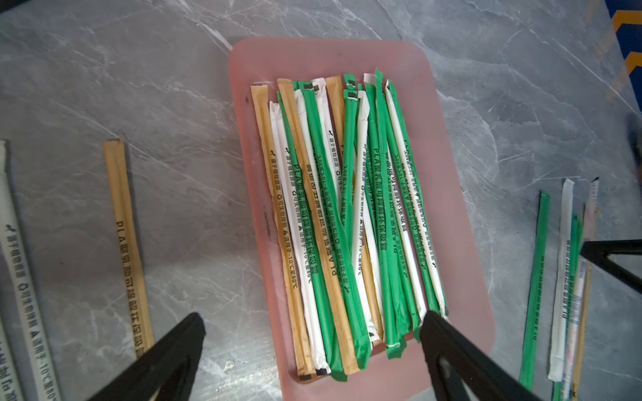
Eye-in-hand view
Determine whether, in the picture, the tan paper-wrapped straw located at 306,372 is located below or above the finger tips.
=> below
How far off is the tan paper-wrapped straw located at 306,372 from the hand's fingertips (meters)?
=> 0.116 m
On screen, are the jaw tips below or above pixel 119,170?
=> below
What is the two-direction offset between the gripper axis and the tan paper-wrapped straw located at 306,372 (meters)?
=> left by 0.007 m and down by 0.109 m
